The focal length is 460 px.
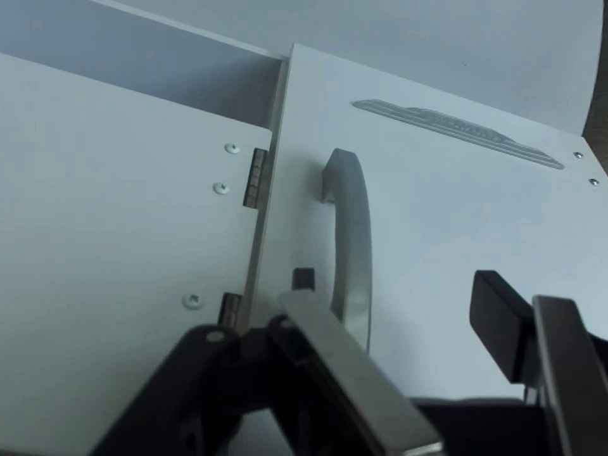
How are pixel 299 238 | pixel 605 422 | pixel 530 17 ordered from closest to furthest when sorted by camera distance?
pixel 605 422 → pixel 299 238 → pixel 530 17

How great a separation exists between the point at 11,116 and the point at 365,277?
16.9 centimetres

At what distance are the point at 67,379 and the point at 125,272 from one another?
0.138ft

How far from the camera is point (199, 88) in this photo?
0.33m

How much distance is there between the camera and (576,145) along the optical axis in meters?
0.34

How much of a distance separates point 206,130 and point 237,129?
0.02 m

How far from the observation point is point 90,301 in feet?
0.53

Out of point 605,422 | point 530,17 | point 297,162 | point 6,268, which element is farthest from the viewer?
point 530,17

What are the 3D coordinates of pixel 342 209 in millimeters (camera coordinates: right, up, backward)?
(15, 7, -185)

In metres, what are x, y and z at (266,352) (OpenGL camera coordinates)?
(-0.009, -0.031, -0.115)

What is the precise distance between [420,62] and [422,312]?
26.2 cm

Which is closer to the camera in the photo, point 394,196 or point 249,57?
point 394,196

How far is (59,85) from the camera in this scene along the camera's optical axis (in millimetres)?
226

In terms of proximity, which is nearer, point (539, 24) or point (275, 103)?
point (275, 103)

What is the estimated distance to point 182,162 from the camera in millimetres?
216

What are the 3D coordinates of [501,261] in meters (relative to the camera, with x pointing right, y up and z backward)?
(0.101, -0.017, -0.235)

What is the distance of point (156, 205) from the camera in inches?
7.69

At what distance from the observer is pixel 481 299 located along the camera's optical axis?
0.16m

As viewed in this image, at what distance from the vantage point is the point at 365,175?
0.802ft

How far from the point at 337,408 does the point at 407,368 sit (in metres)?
0.10

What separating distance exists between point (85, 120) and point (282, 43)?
8.29 inches

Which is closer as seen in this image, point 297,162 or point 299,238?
point 299,238

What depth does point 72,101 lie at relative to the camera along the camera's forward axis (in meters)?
0.22
